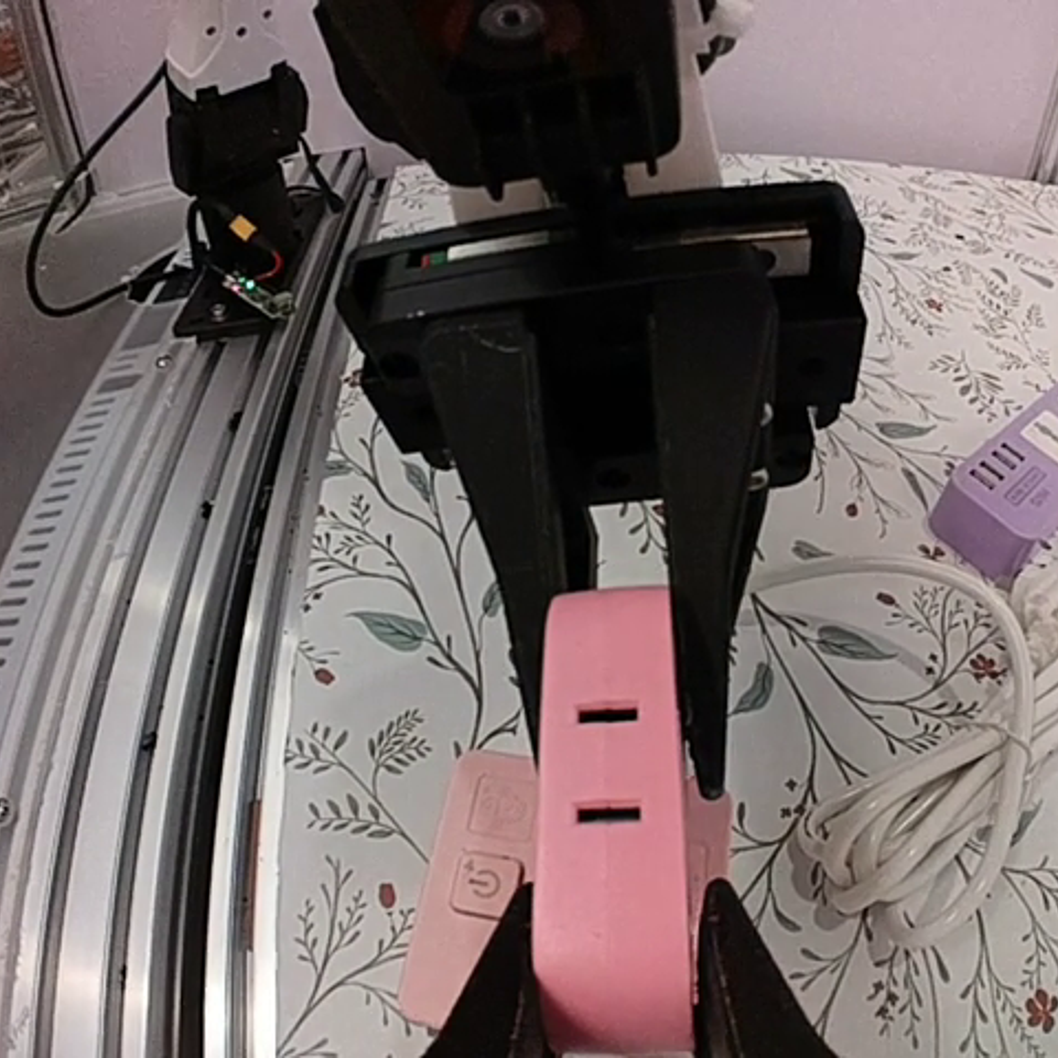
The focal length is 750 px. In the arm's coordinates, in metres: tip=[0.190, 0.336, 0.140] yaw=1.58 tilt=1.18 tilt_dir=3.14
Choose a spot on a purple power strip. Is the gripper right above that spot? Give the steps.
Purple power strip: pixel (1023, 483)
Going straight down, the gripper lands at: (622, 912)
Error right in the picture ≈ 0.185 m
Error up in the picture ≈ 0.190 m
Picture right, in the arm's axes = (cos(yaw), sin(yaw)) = (cos(1.58), sin(1.58)) = (-0.009, 1.000)
Picture up, in the arm's axes = (-sin(yaw), cos(yaw)) = (-1.000, -0.009)
Move = error right × picture right + error up × picture up = 0.185 × (-0.009, 1.000) + 0.190 × (-1.000, -0.009) = (-0.192, 0.183) m
Goal = tip + move = (0.190, 0.336) + (-0.192, 0.183) = (-0.002, 0.519) m
Distance to move = √((-0.192)² + 0.183²) = 0.265 m
Lined up (within 0.02 m)? 0.265 ≥ 0.02, so no
